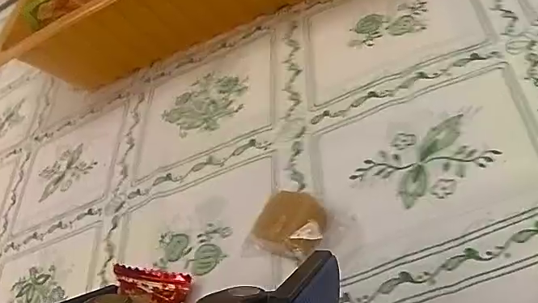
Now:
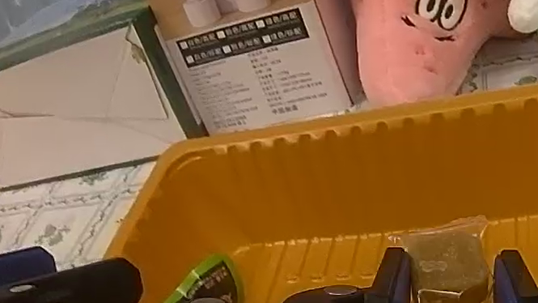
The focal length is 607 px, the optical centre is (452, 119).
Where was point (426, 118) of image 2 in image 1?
out of view
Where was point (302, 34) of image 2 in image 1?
out of view
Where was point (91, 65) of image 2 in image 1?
out of view
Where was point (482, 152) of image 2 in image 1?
out of view
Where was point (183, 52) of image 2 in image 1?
out of view
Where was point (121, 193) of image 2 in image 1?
out of view
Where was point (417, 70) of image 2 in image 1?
out of view
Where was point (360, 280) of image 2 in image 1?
out of view
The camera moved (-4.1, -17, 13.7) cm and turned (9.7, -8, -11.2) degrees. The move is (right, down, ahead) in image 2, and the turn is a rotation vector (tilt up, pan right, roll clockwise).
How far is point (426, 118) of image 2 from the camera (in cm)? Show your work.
Match in image 1: out of view, so can't triangulate
Depth by eye ≈ 29.7 cm
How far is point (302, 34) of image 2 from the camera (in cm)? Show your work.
Match in image 1: out of view, so can't triangulate
Depth by eye ≈ 43.6 cm
